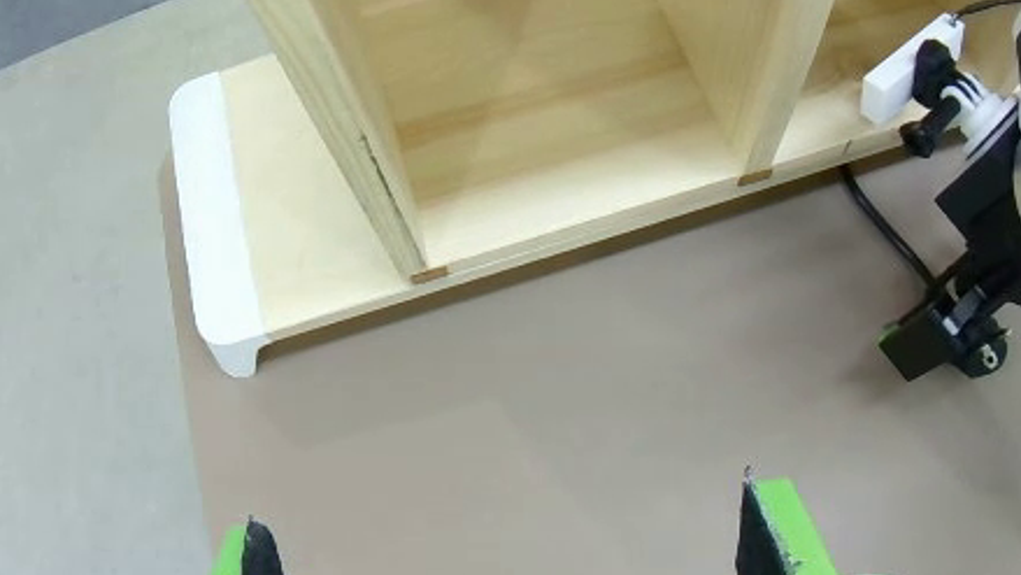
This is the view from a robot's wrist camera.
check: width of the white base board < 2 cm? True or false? false
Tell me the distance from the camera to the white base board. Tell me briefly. It's roughly 50.4 cm from the lens.
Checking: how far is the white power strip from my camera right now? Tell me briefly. It's about 34.5 cm away.
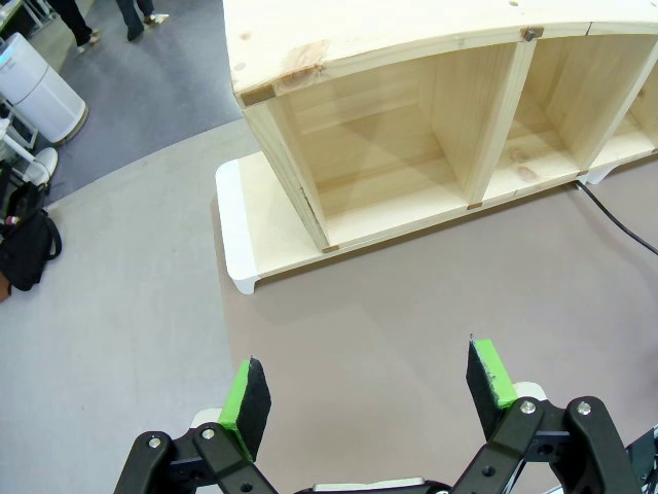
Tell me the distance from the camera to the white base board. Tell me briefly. It's roughly 50.4 cm from the lens.
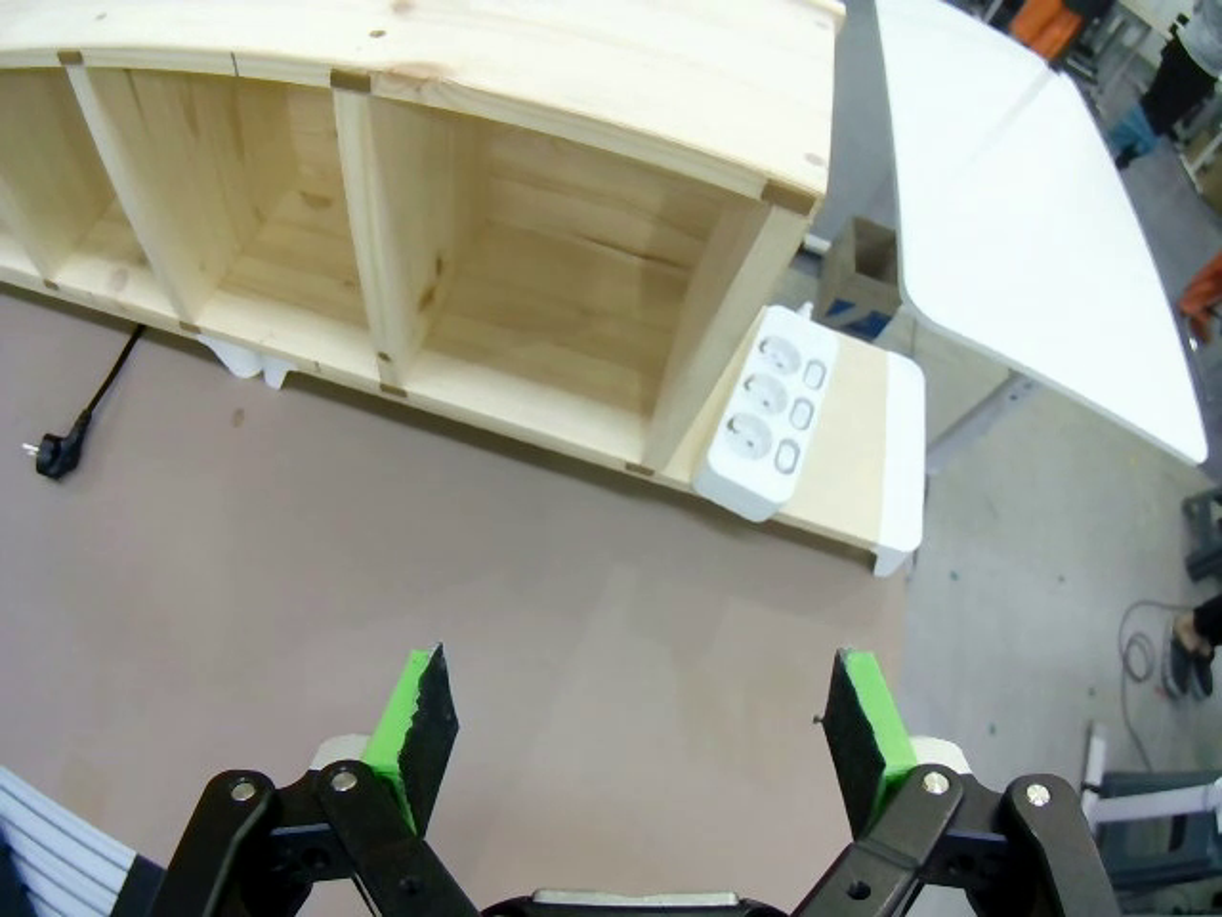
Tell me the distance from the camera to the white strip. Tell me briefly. It's roughly 50.9 cm from the lens.
